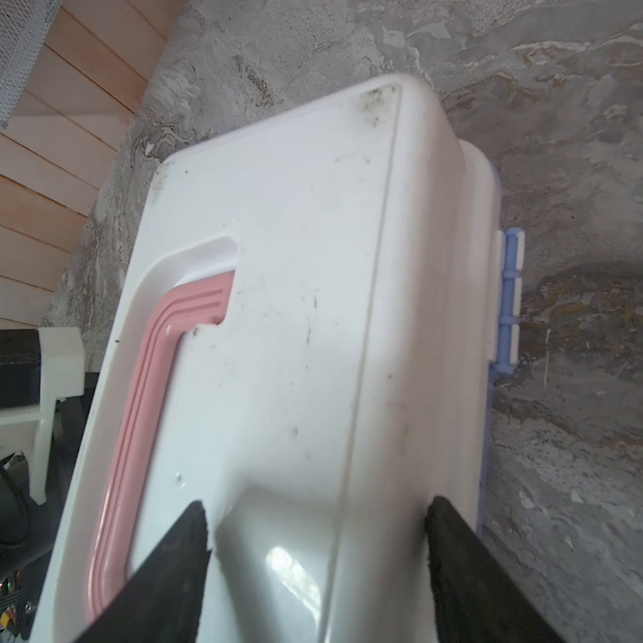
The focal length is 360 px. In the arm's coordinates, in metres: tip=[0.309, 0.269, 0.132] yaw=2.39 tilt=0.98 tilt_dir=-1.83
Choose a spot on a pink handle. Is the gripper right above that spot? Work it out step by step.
Pink handle: at (193, 304)
Going straight down, the gripper lands at: (305, 520)
Gap right in the image ≈ -0.045 m
Gap up in the image ≈ 0.066 m
Image right, in the arm's axes = (cos(yaw), sin(yaw)) = (cos(2.39), sin(2.39)) = (-0.731, 0.683)
Image up, in the arm's axes = (-sin(yaw), cos(yaw)) = (-0.683, -0.731)
Move = gap right · image right + gap up · image up = -0.045 · (-0.731, 0.683) + 0.066 · (-0.683, -0.731) = (-0.012, -0.079) m
Target = tip + move = (0.309, 0.269) + (-0.012, -0.079) = (0.297, 0.190) m
Length of the move = √((-0.012)² + (-0.079)²) = 0.080 m
Lined up (within 0.02 m)? 0.080 ≥ 0.02, so no
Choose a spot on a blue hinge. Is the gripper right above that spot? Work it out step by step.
Blue hinge: at (503, 367)
Going straight down, the gripper lands at: (305, 520)
Gap right in the image ≈ 0.047 m
Gap up in the image ≈ 0.042 m
Image right, in the arm's axes = (cos(yaw), sin(yaw)) = (cos(2.39), sin(2.39)) = (-0.731, 0.683)
Image up, in the arm's axes = (-sin(yaw), cos(yaw)) = (-0.683, -0.731)
Move = gap right · image right + gap up · image up = 0.047 · (-0.731, 0.683) + 0.042 · (-0.683, -0.731) = (-0.063, 0.001) m
Target = tip + move = (0.309, 0.269) + (-0.063, 0.001) = (0.246, 0.270) m
Length of the move = √((-0.063)² + 0.001²) = 0.063 m
Lined up (within 0.02 m)? 0.063 ≥ 0.02, so no
